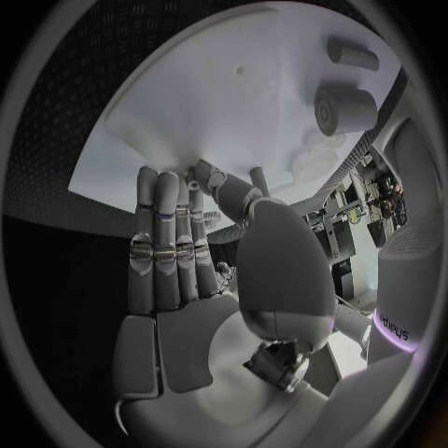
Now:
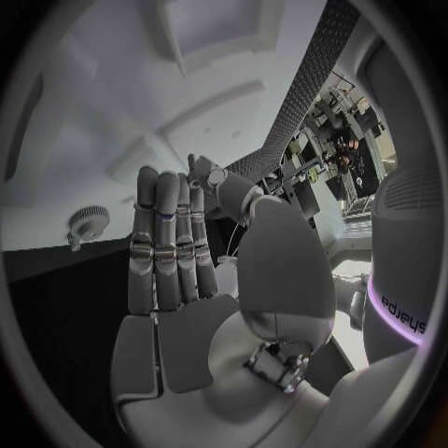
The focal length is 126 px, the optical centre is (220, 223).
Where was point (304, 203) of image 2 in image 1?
[342, 244]
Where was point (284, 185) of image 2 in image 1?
[325, 222]
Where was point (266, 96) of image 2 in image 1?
[321, 177]
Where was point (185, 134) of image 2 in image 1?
[279, 191]
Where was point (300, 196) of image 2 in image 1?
[338, 236]
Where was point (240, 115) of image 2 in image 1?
[305, 185]
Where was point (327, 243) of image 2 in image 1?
[360, 290]
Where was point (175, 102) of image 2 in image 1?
[283, 181]
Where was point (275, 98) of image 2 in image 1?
[325, 176]
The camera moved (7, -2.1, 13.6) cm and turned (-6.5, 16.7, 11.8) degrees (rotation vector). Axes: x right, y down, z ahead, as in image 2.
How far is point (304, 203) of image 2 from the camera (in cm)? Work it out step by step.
Match in image 1: (342, 244)
Lens distortion: too large to triangulate
Estimated depth ≈ 112.7 cm
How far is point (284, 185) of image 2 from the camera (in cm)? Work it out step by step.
Match in image 1: (325, 222)
Lens distortion: too large to triangulate
Estimated depth ≈ 113.9 cm
